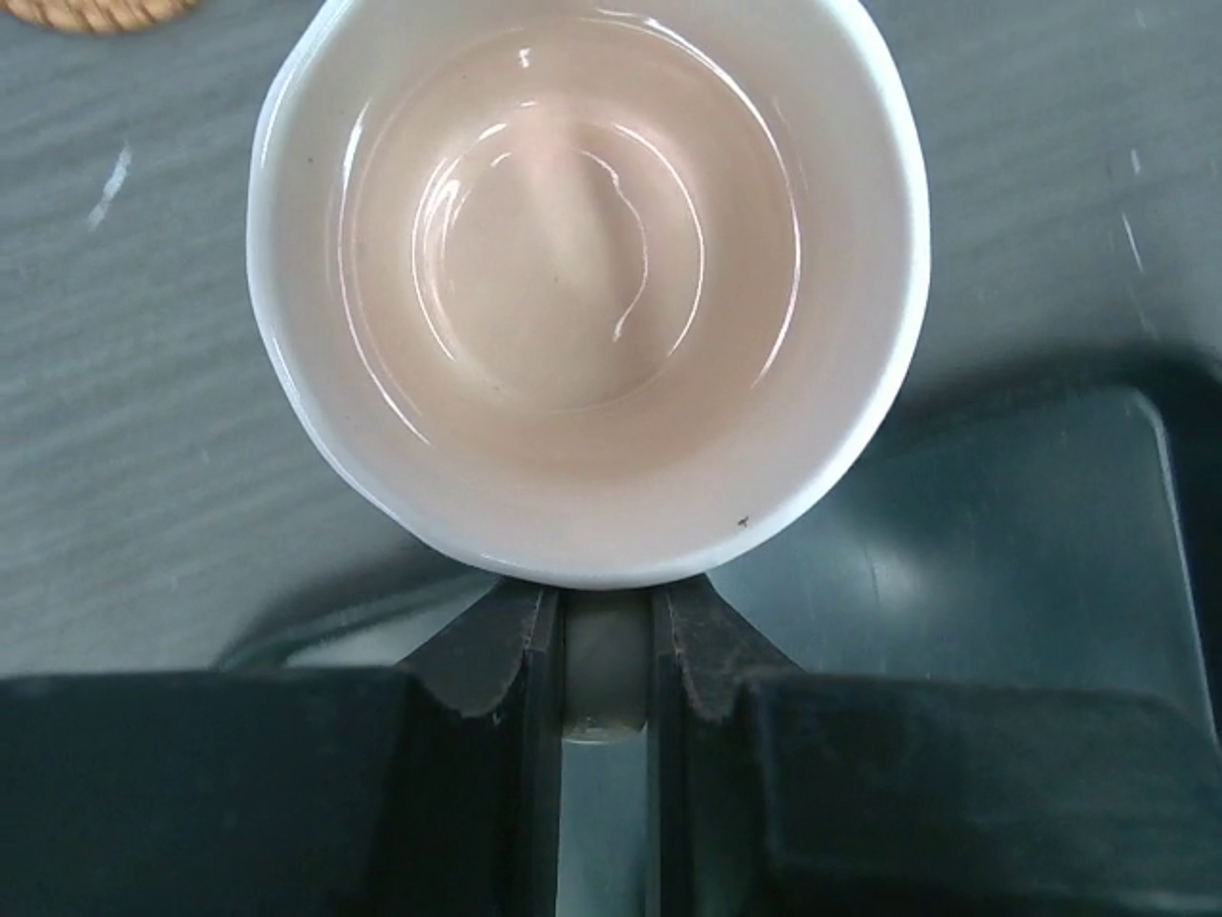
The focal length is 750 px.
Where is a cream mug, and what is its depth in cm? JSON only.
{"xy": [646, 467], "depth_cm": 12.1}
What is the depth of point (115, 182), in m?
0.211
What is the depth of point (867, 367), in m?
0.102
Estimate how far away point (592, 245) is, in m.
0.129
